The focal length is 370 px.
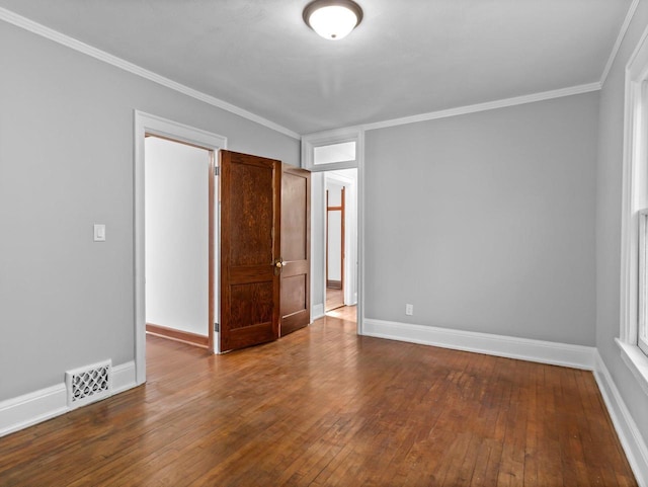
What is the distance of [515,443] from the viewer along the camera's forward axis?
229cm

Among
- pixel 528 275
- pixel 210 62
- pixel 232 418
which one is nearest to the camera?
pixel 232 418

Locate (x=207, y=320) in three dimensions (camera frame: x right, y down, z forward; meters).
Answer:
(-1.34, 0.88, 4.24)

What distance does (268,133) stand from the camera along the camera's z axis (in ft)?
15.5

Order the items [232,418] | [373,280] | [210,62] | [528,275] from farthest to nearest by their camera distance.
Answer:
1. [373,280]
2. [528,275]
3. [210,62]
4. [232,418]

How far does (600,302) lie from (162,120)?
425 centimetres

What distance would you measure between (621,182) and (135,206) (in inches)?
147

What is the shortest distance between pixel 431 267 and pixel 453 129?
161 cm

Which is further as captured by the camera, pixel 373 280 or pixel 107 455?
pixel 373 280

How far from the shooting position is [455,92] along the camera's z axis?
3.72 metres

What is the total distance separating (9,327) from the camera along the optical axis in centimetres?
242

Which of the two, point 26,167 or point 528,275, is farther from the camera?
point 528,275

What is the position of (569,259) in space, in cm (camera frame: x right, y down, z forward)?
(242, 16, 363)

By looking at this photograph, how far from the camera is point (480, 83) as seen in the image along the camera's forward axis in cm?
350

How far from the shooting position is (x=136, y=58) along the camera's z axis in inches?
118

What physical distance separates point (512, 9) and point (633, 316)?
2081 mm

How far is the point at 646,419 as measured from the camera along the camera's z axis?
1.90 metres

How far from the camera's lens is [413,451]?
2.21 metres

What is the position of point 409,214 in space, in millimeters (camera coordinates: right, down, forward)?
(1039, -357, 4484)

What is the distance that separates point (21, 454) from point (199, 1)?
2906 mm

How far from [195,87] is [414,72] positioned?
2.07 meters

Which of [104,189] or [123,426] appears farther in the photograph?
[104,189]

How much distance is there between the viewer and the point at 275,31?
261cm
